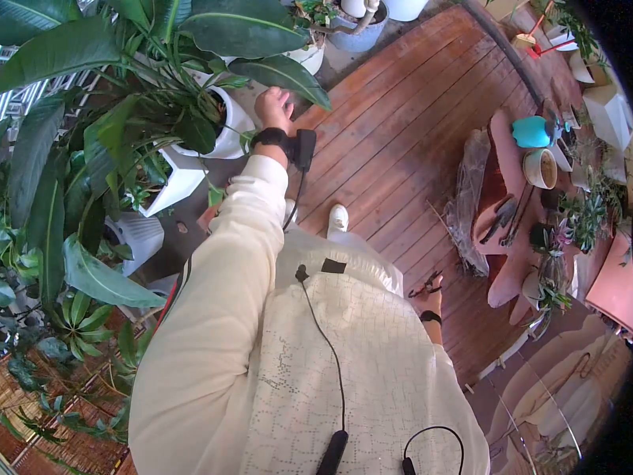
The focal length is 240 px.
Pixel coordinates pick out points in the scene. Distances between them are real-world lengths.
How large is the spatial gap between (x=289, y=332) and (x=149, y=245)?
1382mm

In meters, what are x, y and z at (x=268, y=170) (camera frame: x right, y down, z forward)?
(-0.066, -0.095, 0.327)

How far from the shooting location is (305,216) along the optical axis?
133.8 centimetres

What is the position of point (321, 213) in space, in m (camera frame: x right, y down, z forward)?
(0.028, -0.131, 1.337)

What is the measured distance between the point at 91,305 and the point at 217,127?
782 mm

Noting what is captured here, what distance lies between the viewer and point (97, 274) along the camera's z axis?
289 mm

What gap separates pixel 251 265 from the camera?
247 millimetres

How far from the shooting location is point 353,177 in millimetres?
1293

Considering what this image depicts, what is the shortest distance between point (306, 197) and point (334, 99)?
1.925 feet

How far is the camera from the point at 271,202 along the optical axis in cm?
32.4

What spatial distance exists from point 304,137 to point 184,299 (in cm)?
30.2

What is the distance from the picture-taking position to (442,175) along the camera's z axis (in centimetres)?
125.0

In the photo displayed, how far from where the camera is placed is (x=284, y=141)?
36.5 centimetres

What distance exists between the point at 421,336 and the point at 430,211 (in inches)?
46.22

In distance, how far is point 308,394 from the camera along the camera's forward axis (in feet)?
0.551

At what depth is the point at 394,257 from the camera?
1377 mm

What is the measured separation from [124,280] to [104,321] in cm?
49.2

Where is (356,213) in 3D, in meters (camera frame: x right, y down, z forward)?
(0.225, -0.132, 1.337)
